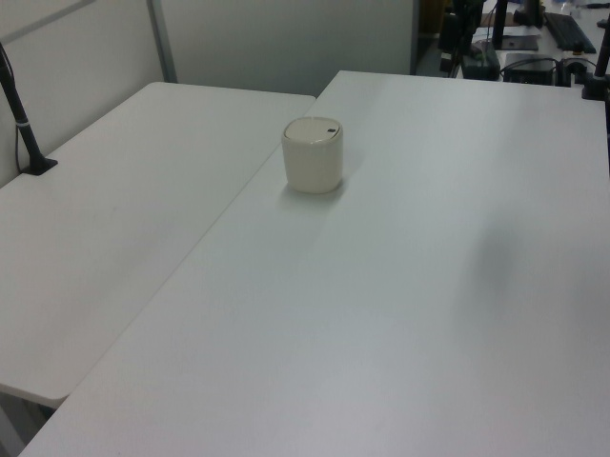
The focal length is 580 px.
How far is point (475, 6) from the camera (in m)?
1.00
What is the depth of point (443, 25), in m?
0.95
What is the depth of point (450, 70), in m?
1.01
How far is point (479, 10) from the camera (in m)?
1.04
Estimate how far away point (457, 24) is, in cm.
94.3
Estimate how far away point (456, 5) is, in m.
0.96
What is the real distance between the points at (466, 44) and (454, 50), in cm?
10.2
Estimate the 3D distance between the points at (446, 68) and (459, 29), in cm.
6.5
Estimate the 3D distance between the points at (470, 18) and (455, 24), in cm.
5.0
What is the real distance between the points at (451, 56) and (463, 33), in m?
0.04
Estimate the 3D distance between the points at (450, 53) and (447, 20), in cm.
6.0
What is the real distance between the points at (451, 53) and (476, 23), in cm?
8.9
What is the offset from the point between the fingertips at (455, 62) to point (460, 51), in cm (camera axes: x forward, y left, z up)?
2.9, -1.8, 2.8
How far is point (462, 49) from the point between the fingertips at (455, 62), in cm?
4.5
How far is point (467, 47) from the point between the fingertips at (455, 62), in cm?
4.6
